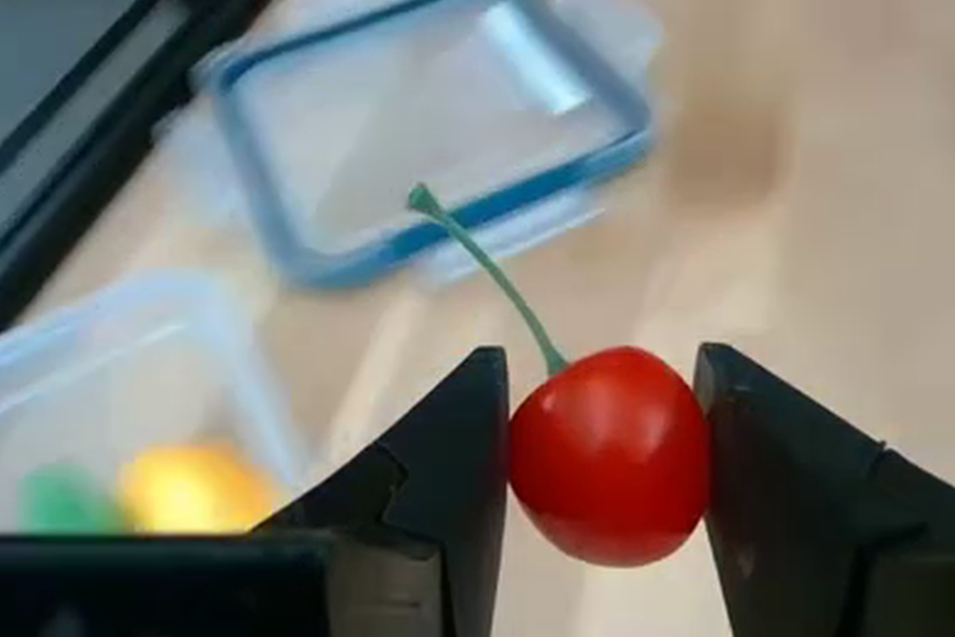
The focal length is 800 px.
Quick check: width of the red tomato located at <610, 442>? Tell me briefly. The red tomato located at <610, 442> is roughly 2.2 centimetres across.
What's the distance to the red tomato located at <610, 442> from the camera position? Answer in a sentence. From where the picture was taken, the red tomato located at <610, 442> is about 8.4 centimetres away.
